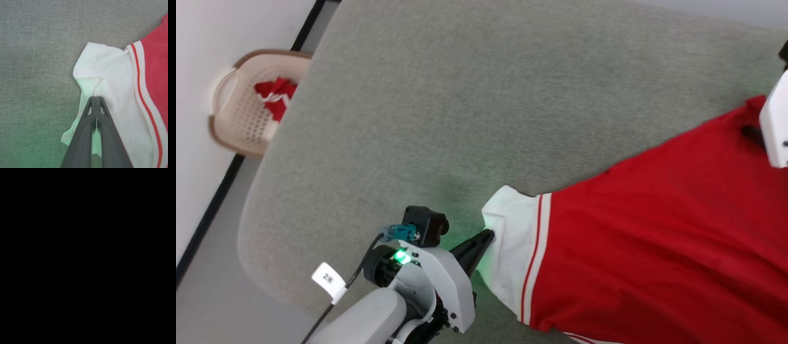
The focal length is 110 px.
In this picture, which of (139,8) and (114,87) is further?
(139,8)

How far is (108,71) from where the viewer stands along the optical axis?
11.8 cm

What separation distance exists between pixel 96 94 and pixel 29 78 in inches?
2.44

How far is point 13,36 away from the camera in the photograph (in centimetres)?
11.6

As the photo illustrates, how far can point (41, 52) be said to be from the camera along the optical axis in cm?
11.6

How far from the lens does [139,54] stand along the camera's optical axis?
0.124 metres

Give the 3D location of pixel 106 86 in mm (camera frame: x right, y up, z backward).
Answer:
(22, -3, -111)

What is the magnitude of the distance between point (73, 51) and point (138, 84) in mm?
79

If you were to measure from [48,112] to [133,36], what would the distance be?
13.0 cm

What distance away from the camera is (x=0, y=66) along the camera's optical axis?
0.108 meters

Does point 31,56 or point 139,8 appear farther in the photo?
point 139,8

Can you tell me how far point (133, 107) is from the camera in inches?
4.57

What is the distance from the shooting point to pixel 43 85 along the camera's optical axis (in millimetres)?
110

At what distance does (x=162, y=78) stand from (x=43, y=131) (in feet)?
0.471

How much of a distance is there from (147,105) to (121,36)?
8.7cm

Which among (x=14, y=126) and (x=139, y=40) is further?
(x=139, y=40)

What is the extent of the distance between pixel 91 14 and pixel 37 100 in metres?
0.115

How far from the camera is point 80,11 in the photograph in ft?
0.446

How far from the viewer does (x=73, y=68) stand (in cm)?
11.7

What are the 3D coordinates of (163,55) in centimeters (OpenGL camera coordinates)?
(10.0, 3.6, -13.2)

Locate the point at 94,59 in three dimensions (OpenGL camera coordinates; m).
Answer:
(0.010, 0.026, -0.120)
